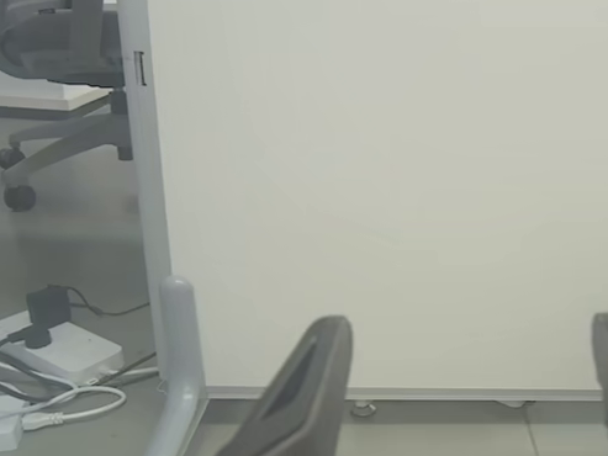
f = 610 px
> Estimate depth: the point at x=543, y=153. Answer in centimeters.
I'd say 65.2 centimeters.
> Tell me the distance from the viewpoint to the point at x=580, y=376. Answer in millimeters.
Estimated at 768 millimeters.
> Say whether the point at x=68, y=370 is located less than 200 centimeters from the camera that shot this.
Yes
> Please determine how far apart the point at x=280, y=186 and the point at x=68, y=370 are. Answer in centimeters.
I get 47.5 centimeters.
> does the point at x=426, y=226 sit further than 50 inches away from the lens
No
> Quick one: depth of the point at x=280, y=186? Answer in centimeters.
The camera is 70.0 centimeters from the point at x=280, y=186.
